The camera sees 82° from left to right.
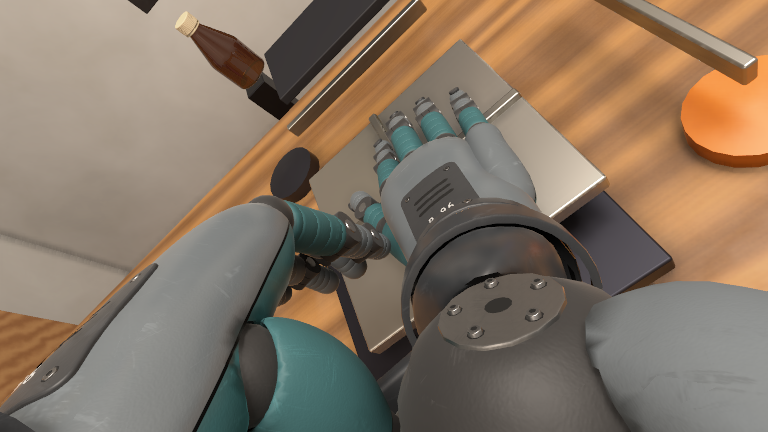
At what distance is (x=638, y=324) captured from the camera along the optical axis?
6.9 cm

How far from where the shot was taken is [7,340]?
39.00 inches

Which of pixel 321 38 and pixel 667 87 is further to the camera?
pixel 321 38

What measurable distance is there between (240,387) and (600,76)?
351mm

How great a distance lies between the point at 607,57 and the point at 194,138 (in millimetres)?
1770

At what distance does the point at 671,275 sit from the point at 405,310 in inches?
7.82

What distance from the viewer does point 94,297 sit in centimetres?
196.3

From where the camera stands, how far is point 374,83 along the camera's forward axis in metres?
0.514

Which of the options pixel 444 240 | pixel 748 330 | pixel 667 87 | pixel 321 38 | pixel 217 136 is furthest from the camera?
pixel 217 136

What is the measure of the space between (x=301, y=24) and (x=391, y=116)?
39.8cm

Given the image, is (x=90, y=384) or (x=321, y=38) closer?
(x=90, y=384)

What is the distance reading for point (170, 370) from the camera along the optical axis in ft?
0.250

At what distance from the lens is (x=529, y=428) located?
0.232 feet

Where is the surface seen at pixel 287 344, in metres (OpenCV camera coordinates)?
(-0.021, 0.028, 0.095)

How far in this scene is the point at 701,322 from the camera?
63mm

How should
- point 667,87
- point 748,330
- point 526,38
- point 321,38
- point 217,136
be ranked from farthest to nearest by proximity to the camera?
point 217,136 → point 321,38 → point 526,38 → point 667,87 → point 748,330

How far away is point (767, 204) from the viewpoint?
0.809ft

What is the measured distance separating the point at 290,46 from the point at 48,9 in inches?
47.41

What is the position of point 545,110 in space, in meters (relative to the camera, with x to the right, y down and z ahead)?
(0.131, -0.086, 0.358)

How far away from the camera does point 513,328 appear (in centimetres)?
8.1

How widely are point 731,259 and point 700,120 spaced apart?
0.086 metres

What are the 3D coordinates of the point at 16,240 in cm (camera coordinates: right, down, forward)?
(-154.9, 10.3, 185.7)
